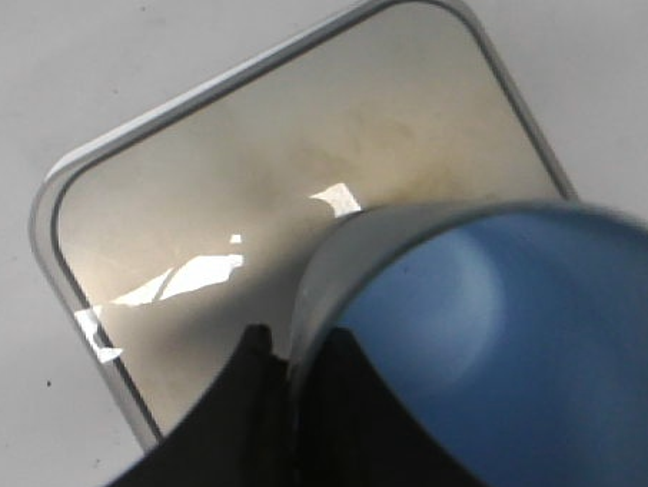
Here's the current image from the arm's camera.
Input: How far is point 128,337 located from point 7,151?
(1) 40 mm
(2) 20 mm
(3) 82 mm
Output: 3
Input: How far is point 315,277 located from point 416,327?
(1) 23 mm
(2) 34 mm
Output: 2
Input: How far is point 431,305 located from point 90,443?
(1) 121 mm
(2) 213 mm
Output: 1
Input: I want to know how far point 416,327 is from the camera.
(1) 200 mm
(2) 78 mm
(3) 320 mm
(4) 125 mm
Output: 1
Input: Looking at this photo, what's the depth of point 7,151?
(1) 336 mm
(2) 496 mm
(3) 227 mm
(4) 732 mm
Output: 3
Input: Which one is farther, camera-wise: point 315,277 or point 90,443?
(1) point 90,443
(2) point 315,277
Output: 1
